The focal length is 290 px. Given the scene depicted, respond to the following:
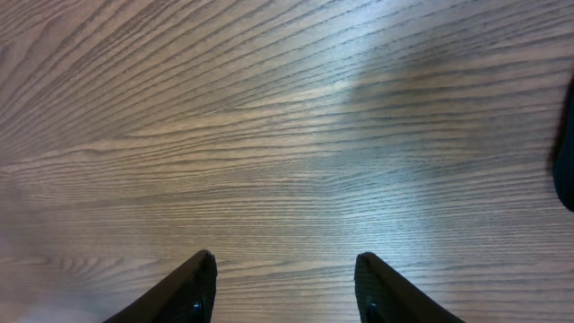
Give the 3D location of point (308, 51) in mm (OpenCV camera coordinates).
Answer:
(18, -78, 207)

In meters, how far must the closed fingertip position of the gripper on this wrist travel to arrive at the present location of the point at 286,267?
0.222

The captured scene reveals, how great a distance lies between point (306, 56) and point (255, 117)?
6.6cm

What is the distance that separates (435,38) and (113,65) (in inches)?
10.60

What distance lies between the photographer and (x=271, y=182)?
26.5cm

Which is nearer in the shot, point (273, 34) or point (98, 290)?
point (273, 34)

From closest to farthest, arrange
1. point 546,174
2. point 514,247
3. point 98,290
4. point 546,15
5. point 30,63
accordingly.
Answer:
point 546,15 < point 546,174 < point 514,247 < point 30,63 < point 98,290

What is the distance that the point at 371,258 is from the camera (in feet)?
0.278

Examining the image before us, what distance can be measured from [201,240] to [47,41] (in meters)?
0.253

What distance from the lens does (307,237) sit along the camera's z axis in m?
0.278

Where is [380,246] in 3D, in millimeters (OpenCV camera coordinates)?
(84, 75, 255)

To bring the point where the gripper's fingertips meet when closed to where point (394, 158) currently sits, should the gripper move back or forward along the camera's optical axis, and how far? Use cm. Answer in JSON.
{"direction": "forward", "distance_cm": 12.4}

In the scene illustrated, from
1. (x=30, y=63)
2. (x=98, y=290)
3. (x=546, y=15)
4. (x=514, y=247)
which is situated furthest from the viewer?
(x=98, y=290)

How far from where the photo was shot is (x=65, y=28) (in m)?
0.270

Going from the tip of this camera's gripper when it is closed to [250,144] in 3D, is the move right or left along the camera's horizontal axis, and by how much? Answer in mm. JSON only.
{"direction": "left", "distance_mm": 29}

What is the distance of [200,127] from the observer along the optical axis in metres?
0.266

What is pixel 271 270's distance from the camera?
12.32 inches

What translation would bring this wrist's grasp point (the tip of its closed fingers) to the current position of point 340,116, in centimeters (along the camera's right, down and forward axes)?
(4.2, -6.8, 12.4)

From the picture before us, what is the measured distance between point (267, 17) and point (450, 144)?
0.157 meters

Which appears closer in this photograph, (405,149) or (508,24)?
(508,24)

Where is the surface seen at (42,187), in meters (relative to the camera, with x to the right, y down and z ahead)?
(-0.331, 0.038, 0.393)

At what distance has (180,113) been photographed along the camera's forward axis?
0.873 feet

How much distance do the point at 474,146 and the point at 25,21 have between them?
412 millimetres

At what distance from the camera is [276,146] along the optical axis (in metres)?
0.248

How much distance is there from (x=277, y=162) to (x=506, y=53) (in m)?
0.174

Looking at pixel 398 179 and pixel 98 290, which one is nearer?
pixel 398 179

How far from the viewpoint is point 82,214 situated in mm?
389
